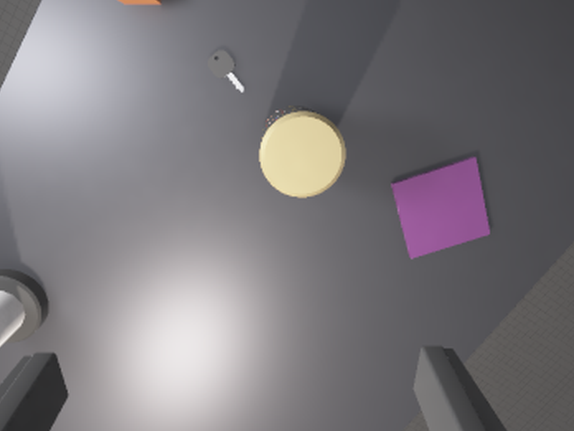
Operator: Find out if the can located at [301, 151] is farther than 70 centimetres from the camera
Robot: Nope.
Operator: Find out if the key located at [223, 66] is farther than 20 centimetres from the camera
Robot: Yep.
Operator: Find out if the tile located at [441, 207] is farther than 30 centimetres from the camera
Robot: Yep.
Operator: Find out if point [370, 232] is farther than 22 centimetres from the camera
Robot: Yep.
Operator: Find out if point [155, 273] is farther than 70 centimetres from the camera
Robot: Nope.
